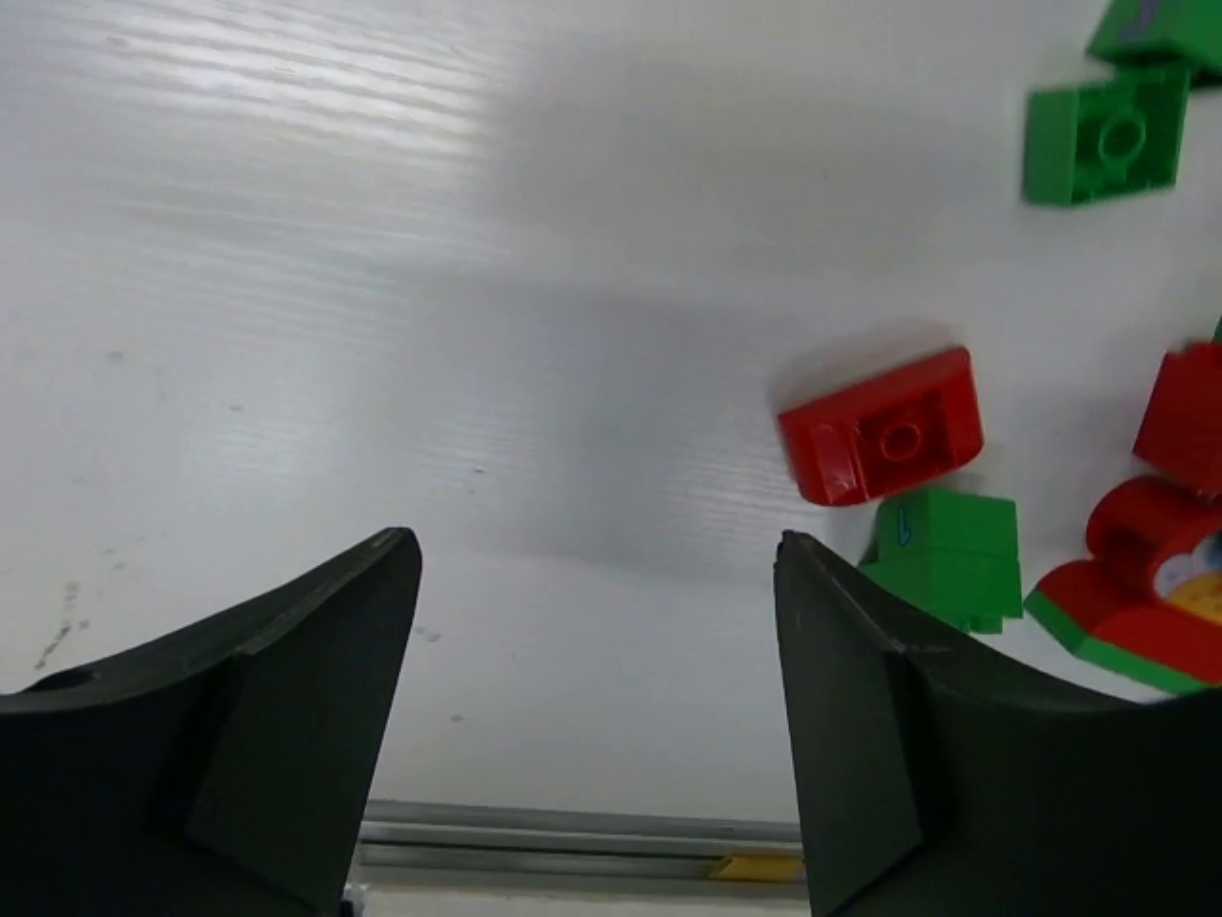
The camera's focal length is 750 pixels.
required jaw opening for the red brick at pixel [883, 426] ... 4 centimetres
the red brick at pixel [883, 426] or the metal rail at pixel [575, 831] in front ... the red brick
length of the red brick at pixel [883, 426] ... 6 centimetres
